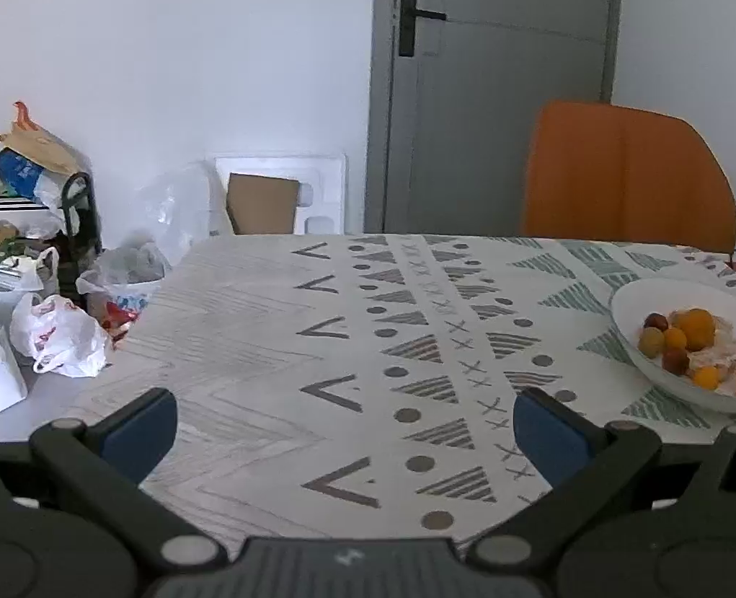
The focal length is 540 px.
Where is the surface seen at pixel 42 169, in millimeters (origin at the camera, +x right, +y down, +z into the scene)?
(-1108, -430, 1550)

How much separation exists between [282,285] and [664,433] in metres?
0.378

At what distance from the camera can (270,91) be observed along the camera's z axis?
1.682 meters

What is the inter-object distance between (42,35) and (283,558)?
2072 millimetres

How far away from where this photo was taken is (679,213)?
90.8 centimetres

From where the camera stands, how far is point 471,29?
162.2 centimetres

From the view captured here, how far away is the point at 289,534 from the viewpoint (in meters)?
0.278

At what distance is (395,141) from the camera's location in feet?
5.856

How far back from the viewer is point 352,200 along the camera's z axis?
6.163 feet

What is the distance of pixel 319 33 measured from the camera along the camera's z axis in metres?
1.604

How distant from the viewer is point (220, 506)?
0.287m

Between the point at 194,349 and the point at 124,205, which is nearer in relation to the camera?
the point at 194,349

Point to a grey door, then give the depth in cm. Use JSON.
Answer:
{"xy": [504, 1], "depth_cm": 158.0}

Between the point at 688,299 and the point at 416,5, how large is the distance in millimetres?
1462

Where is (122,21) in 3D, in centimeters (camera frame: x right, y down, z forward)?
(-83.6, -93.8, 151.3)

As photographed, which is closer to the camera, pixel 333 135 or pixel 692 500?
pixel 692 500

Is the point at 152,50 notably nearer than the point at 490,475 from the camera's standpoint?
No

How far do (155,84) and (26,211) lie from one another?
651 millimetres
